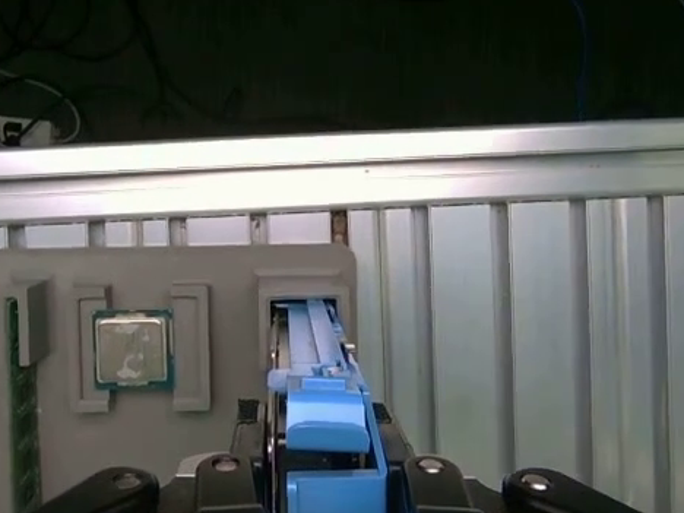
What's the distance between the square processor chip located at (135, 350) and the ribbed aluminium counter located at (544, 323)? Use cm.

Approx. 20.3 cm.

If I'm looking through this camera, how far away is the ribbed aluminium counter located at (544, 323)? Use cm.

Approx. 29.2 cm.

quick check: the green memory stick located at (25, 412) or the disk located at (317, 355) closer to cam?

The disk.

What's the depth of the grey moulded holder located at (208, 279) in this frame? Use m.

Approx. 0.280 m.

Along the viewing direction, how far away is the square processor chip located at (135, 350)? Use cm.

Approx. 26.9 cm.

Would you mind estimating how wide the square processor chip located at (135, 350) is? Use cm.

Approx. 3.7 cm.

